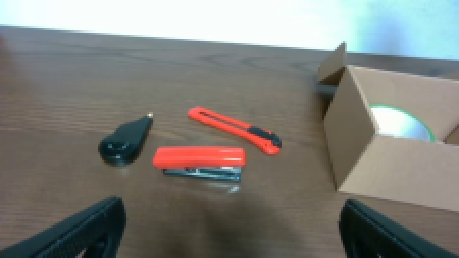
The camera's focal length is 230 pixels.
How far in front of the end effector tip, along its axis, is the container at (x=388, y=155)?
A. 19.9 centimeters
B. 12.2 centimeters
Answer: B
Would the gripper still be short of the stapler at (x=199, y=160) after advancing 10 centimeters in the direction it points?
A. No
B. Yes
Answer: B
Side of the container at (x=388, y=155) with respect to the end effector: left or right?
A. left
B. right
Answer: B
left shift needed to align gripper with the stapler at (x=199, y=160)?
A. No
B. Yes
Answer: B
